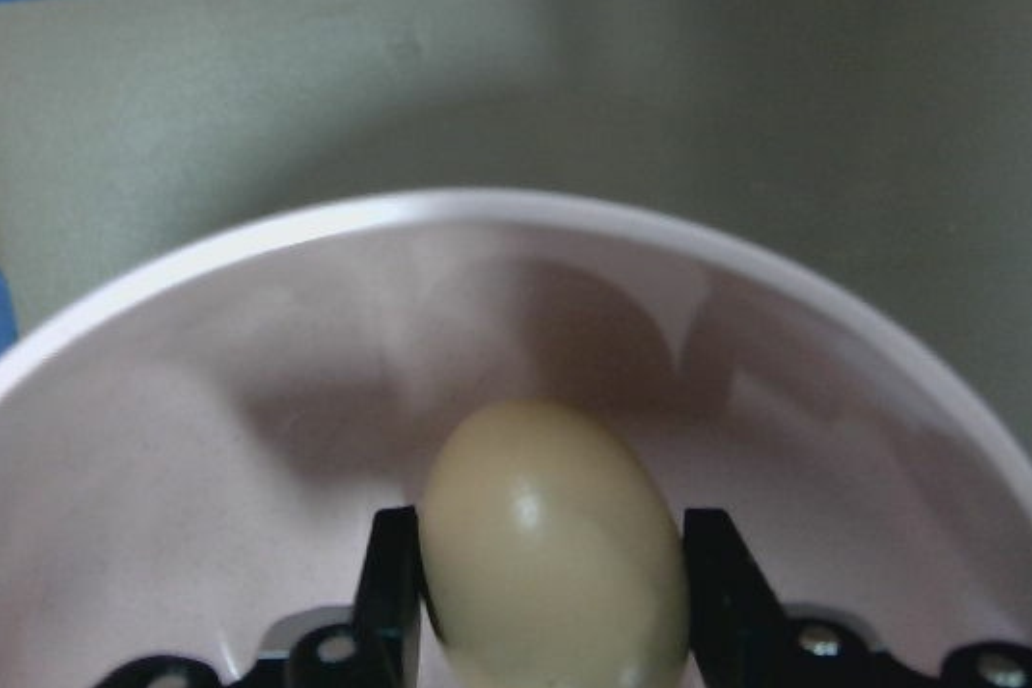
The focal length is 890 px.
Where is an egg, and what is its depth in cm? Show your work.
Position in the image: (548, 540)
Opposite edges: (421, 551), (681, 551)
Apparent size = 681 − 421 = 260 px
Actual size ≈ 4.0 cm
Distance from the camera = focal length × actual size ÷ apparent size = 890 × 4.0 ÷ 260 = 13.7 cm
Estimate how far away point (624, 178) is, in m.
0.161
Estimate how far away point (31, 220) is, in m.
0.160
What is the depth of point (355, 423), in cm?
16.4
